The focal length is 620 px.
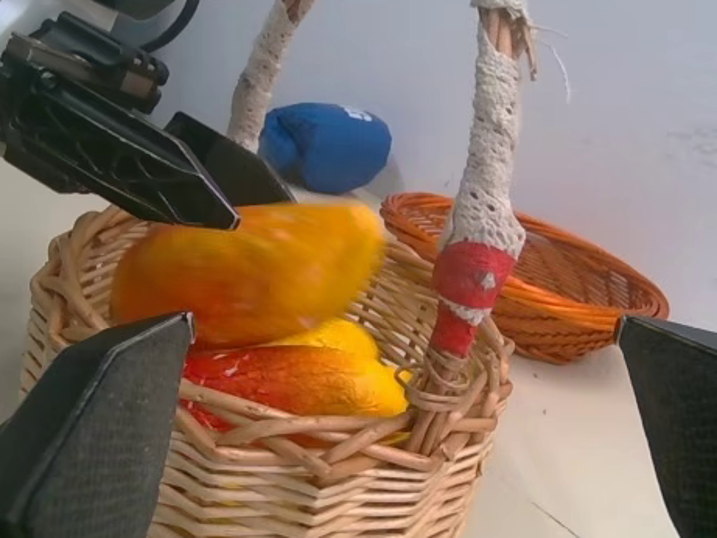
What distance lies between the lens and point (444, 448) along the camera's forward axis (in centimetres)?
18.6

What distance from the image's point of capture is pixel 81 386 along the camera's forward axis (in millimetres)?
65

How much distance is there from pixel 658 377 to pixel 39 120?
0.178 m

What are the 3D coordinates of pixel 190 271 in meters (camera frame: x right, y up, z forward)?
(-0.058, -0.001, 0.215)

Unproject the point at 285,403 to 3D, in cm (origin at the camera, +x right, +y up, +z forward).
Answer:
(-2.6, -4.9, 22.1)

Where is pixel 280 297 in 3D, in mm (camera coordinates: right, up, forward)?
(-27, -10, 219)

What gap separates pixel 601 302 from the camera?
2.084ft

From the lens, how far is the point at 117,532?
7.0 centimetres

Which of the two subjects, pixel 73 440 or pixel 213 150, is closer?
pixel 73 440

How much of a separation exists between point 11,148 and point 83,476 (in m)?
0.167

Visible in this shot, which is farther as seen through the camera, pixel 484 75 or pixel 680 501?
pixel 484 75

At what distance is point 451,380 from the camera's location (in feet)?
0.595

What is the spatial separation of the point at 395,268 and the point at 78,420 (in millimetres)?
281

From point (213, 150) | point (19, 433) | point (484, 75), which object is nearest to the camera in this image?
point (19, 433)

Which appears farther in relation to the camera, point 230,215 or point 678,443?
point 230,215

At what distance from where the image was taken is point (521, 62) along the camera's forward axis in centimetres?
17.8

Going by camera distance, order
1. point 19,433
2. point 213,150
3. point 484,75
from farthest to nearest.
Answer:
1. point 213,150
2. point 484,75
3. point 19,433

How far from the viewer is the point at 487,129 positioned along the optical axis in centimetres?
17.4

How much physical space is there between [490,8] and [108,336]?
147 mm

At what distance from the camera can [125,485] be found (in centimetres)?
7.3

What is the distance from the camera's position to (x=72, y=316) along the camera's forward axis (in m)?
0.193

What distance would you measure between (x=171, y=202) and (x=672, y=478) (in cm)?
15.5
